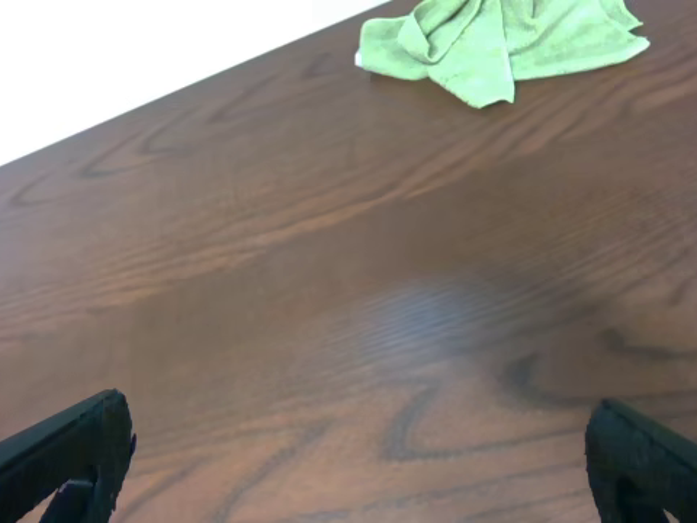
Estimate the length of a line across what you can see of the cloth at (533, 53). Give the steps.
True span ≈ 28.9 cm
Edges: (359, 53), (638, 53)
Span in the image = 638 − 359 = 279 px
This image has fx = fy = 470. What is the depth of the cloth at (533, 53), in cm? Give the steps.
Distance from the camera = focal length × true span ÷ span in the image = 470 × 28.9 ÷ 279 = 48.7 cm
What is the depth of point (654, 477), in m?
0.07
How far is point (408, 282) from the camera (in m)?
0.40
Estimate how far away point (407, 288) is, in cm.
39.5
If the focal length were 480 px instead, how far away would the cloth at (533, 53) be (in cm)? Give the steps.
Distance from the camera = focal length × true span ÷ span in the image = 480 × 28.9 ÷ 279 = 49.7 cm
